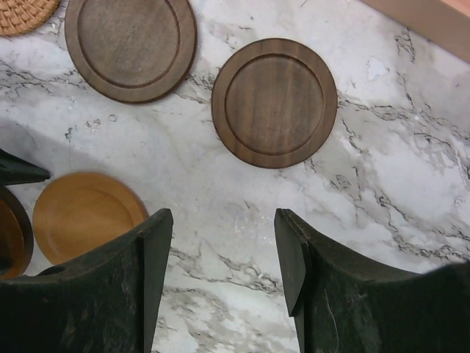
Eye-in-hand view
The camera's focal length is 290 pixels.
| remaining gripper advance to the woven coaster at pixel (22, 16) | 5.0 inches |
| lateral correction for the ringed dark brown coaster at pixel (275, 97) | Right by 1.4 inches |
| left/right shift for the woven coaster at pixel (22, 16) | Left by 5.3 inches |
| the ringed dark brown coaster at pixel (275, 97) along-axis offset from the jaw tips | 3.6 inches |
